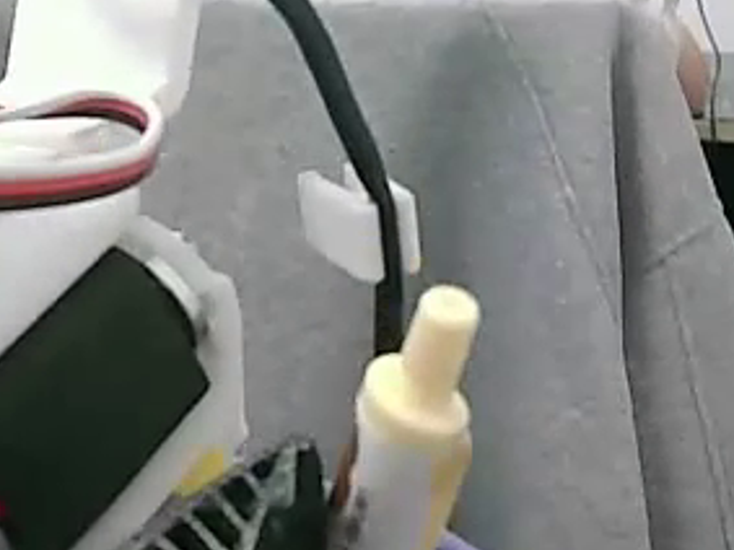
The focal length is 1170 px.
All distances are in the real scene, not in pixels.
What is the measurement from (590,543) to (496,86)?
0.232 meters

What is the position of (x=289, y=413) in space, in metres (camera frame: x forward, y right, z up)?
(0.612, -0.040, -0.072)

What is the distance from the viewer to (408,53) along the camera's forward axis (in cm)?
57.5

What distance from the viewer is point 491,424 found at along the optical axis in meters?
0.595

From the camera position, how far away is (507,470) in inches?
23.41

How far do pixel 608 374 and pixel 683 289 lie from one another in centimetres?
5.7

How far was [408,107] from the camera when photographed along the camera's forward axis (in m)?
0.579

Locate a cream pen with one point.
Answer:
(392, 483)

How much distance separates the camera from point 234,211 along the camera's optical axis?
608mm

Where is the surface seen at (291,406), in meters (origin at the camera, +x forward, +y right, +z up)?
(0.612, -0.039, -0.068)

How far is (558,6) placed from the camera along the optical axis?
556 millimetres

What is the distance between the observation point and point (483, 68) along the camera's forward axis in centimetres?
56.5

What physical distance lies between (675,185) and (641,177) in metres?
0.017

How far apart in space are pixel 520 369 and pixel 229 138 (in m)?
0.190

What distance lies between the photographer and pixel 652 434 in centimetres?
57.7
